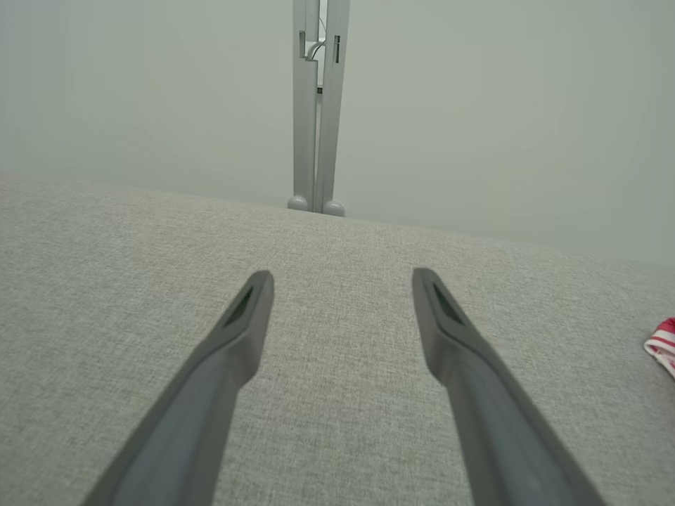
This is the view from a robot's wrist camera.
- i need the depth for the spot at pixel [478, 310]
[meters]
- 0.234 meters
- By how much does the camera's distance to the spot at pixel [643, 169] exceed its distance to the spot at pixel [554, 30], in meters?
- 0.075 meters
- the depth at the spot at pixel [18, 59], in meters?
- 0.577 meters
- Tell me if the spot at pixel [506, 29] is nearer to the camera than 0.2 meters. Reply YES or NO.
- NO
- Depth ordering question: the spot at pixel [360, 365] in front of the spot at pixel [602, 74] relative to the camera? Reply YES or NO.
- YES
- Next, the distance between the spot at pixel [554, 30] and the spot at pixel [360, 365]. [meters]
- 0.522 meters
